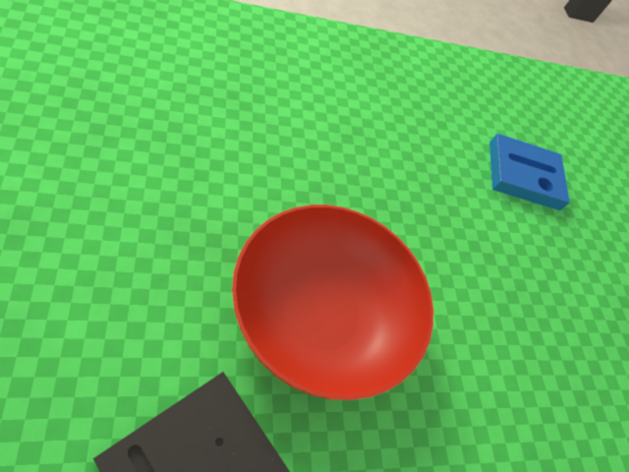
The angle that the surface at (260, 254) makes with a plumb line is 36°.
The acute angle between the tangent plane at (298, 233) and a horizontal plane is 52°.
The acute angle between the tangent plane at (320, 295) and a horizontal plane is 0°.
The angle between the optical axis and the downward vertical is 34°.
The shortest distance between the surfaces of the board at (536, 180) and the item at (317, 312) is 20cm.
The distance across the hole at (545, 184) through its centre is 2cm.
